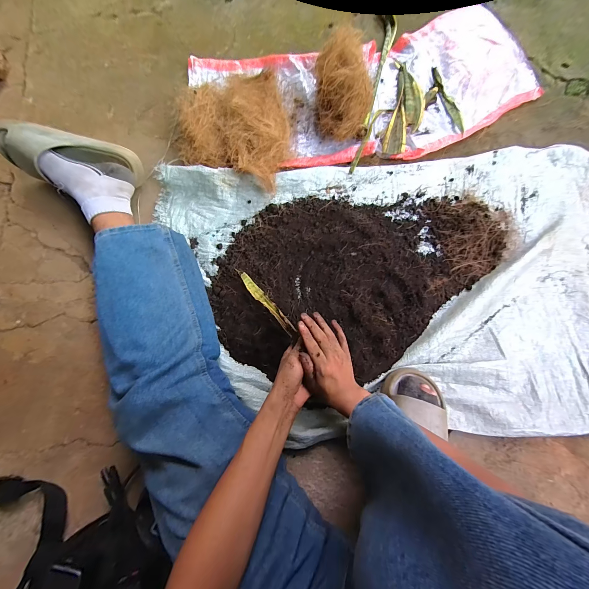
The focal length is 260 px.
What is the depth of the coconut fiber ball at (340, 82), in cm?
55.8
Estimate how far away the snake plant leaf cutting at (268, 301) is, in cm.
47.0
